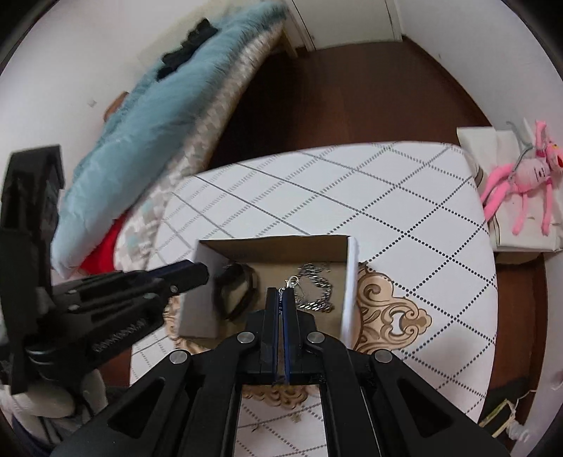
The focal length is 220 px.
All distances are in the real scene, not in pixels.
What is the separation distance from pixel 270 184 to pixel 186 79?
0.495 meters

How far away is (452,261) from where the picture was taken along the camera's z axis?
18.4 cm

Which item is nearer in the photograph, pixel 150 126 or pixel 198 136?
pixel 150 126

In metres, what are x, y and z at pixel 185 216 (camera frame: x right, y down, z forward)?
(-0.179, -0.043, 0.385)

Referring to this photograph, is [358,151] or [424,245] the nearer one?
[424,245]

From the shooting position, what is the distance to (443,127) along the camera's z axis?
0.703 meters

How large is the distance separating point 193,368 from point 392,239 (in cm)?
23.2

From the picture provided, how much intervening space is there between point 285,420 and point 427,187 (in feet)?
1.101

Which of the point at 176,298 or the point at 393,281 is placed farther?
the point at 176,298

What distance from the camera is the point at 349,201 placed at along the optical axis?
26.5 centimetres

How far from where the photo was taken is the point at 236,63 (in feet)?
2.256

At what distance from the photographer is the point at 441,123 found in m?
0.712

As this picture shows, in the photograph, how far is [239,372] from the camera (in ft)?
0.199

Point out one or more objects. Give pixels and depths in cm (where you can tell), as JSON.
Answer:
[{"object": "chain", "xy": [317, 292]}, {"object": "box", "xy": [352, 278], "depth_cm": 16.1}]

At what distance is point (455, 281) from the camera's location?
0.175 metres

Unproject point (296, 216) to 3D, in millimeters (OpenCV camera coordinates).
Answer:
(21, -29, 287)

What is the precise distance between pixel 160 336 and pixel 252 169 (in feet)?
1.085

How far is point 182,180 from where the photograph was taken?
17.37 inches
